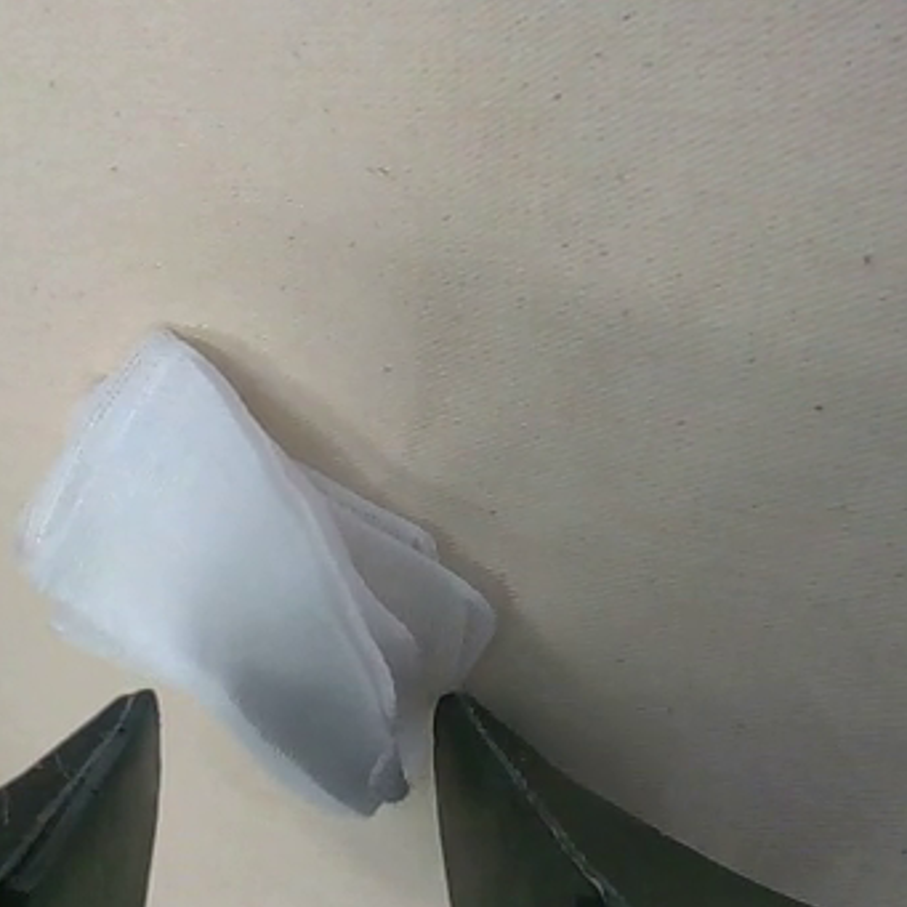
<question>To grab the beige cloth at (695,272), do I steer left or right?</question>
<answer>Right.</answer>
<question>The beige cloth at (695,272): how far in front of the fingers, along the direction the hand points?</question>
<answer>0.4 in.</answer>
